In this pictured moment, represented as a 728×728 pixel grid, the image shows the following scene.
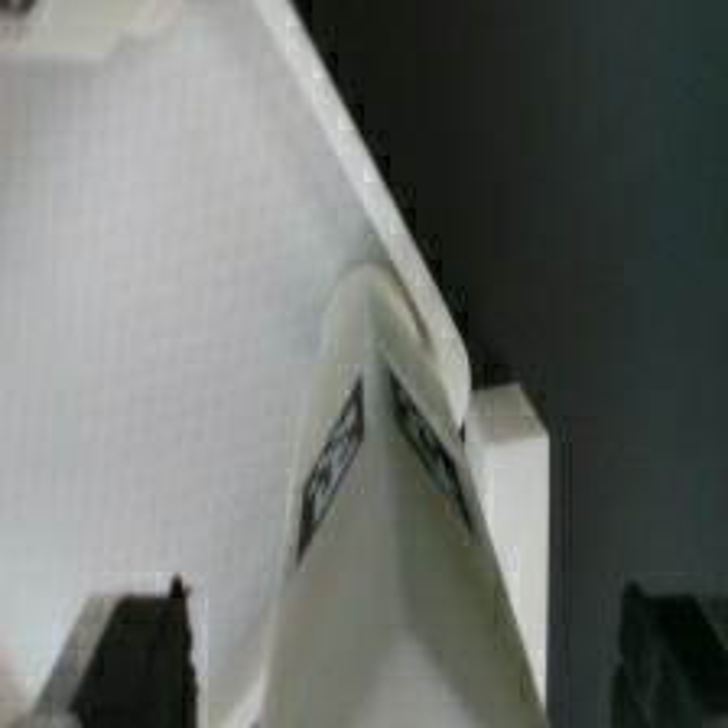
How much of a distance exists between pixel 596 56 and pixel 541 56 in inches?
0.75

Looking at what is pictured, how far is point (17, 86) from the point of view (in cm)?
16.5

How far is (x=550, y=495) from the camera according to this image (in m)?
0.199

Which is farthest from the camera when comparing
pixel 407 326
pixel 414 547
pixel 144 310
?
pixel 144 310

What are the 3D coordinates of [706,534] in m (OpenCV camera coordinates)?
(0.135, 0.040, 0.206)

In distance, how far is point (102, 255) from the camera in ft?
0.572

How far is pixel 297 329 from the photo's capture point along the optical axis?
18.2 cm

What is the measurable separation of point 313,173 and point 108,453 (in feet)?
0.307

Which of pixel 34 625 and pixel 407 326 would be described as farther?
pixel 34 625

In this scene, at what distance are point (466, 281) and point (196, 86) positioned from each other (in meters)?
0.098

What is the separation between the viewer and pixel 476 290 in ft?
0.605

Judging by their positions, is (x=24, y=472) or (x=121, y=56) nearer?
(x=121, y=56)

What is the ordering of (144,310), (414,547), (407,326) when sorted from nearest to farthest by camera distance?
(414,547) → (407,326) → (144,310)

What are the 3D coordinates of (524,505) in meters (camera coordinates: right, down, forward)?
(0.050, 0.026, 0.164)

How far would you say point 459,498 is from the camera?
0.099m

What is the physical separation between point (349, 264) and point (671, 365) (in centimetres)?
12.3

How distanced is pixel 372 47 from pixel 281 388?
0.074m

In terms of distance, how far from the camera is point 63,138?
0.168 meters

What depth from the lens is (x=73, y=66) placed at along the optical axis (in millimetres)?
165

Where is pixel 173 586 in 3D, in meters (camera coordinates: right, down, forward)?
(-0.074, 0.049, 0.196)

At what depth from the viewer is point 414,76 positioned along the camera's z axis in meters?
0.172

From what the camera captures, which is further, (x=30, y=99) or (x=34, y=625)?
(x=34, y=625)

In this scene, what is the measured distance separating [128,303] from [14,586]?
0.258 ft
